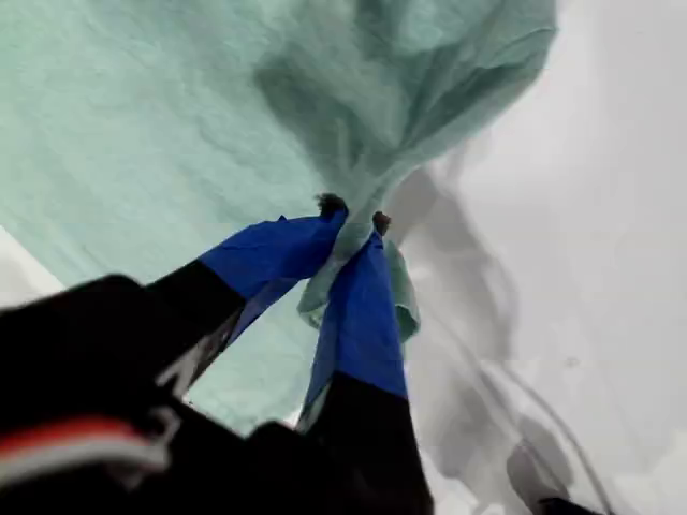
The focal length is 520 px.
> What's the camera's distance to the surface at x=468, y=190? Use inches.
approximately 9.3 inches
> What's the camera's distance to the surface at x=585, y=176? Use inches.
approximately 8.5 inches
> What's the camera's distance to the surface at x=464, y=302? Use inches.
approximately 10.4 inches
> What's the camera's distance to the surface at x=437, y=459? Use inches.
approximately 12.4 inches
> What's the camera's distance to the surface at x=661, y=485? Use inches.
approximately 10.6 inches
